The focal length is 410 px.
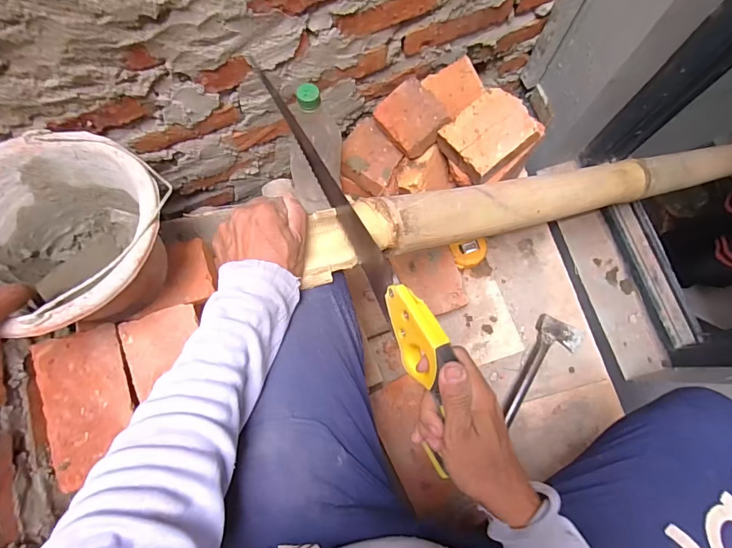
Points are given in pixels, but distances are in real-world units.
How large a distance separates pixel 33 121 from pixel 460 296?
0.627 meters

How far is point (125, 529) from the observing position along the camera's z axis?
24.9cm

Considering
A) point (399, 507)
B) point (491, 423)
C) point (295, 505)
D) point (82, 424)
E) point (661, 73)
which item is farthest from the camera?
point (661, 73)

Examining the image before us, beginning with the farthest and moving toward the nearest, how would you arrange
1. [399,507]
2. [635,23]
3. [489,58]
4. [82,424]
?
[489,58]
[635,23]
[82,424]
[399,507]

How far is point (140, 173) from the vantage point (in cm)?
49.4

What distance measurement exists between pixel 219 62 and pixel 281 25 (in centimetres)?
9.3

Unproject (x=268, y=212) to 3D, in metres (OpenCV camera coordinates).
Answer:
(-0.090, -0.056, 0.384)

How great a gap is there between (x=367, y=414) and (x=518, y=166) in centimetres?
45.8

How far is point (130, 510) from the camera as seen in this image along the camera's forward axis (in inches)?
10.08

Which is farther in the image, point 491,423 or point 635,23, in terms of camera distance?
point 635,23

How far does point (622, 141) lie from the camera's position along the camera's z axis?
80.3 cm

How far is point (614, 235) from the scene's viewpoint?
87.8 centimetres

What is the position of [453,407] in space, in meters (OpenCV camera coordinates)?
(0.069, 0.105, 0.322)

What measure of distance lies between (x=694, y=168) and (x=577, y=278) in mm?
294

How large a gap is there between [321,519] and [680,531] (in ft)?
1.043

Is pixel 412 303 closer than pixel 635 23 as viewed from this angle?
Yes

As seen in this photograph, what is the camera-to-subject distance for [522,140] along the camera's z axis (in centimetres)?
60.1

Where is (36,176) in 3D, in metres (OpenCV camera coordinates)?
(-0.421, -0.124, 0.540)

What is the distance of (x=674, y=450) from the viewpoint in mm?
398

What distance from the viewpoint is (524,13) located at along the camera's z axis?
0.686 m

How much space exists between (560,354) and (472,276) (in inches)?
7.62

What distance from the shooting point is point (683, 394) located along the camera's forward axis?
443mm

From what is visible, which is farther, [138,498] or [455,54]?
[455,54]
